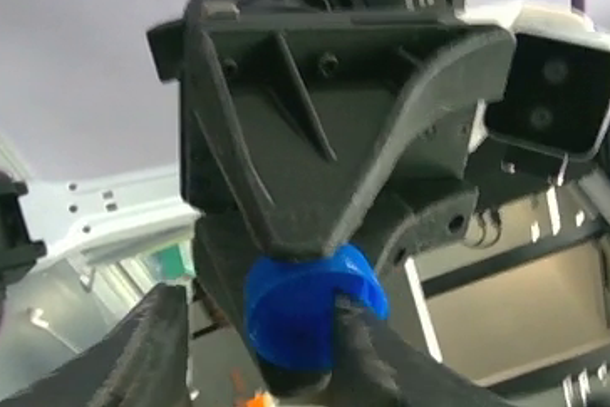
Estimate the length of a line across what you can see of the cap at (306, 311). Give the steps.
Real size: about 3.0 cm
Opposite edges: (245, 322), (385, 299)
Size in the image = sqrt((385 - 245)^2 + (322 - 299)^2) = 142 px
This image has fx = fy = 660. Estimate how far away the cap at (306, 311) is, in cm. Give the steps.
Distance = focal length * real size / size in the image = 660 * 3.0 / 142 = 13.9 cm
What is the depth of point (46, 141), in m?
0.807
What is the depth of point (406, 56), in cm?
19.2
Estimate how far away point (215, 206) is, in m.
0.212
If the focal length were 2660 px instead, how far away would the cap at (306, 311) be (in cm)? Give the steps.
Distance = focal length * real size / size in the image = 2660 * 3.0 / 142 = 56.2 cm
